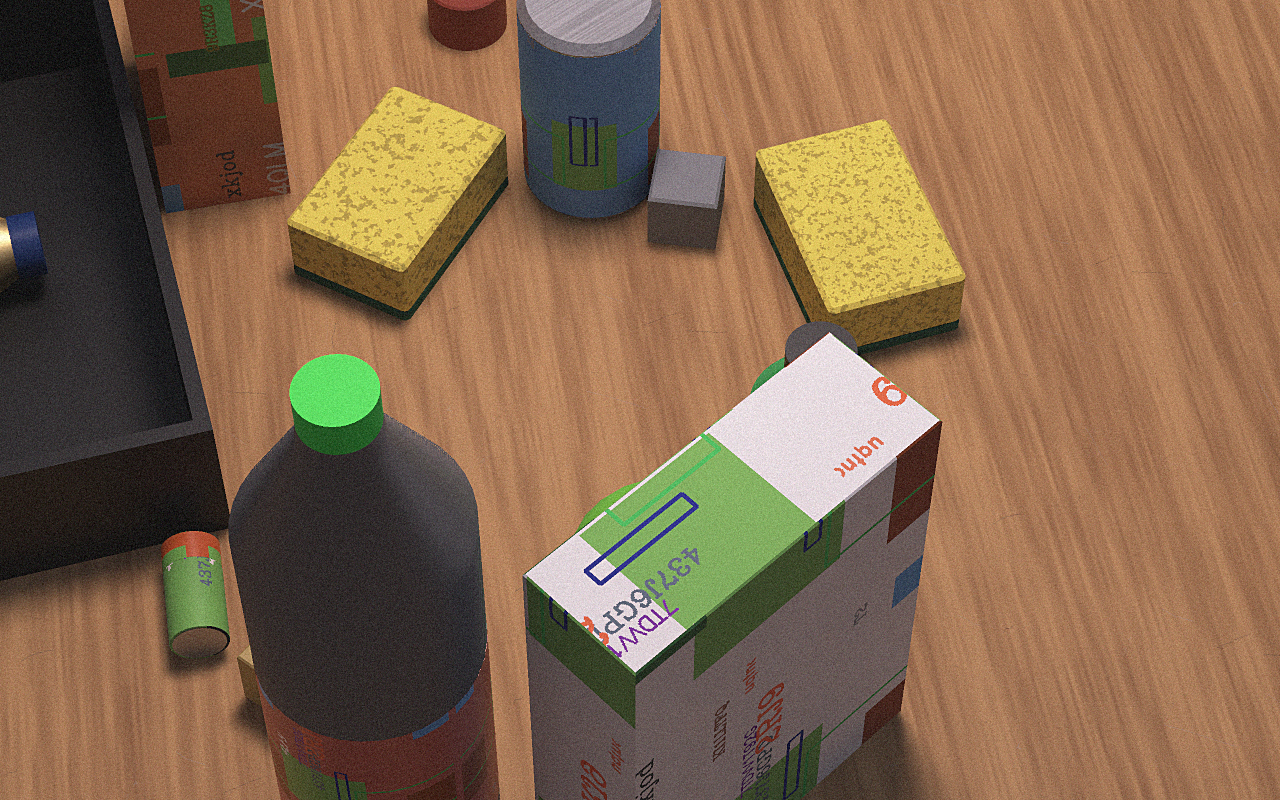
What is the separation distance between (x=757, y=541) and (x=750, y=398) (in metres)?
0.06

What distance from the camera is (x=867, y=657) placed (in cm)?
118.1

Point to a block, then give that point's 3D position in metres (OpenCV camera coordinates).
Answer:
(686, 199), at (0.022, -0.095, 1.380)

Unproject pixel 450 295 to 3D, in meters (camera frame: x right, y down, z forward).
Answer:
(-0.090, -0.050, 1.388)

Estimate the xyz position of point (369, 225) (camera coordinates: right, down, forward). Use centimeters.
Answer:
(-12.6, -8.1, 136.2)

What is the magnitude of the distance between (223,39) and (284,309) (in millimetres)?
133

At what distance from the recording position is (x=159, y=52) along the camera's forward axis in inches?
52.30

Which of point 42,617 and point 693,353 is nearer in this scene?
point 42,617

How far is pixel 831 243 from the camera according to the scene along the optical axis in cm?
135.5

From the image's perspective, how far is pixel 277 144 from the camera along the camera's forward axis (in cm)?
139.4

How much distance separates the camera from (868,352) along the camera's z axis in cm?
136.6

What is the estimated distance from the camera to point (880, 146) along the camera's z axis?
4.561 ft

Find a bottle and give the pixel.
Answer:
(365, 602)

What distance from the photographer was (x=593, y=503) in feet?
4.32

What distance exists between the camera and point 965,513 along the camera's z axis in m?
1.31

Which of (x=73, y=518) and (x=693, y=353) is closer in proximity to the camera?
(x=73, y=518)

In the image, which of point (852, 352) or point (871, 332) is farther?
point (871, 332)

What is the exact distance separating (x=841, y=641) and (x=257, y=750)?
0.27m

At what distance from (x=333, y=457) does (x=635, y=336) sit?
416 millimetres
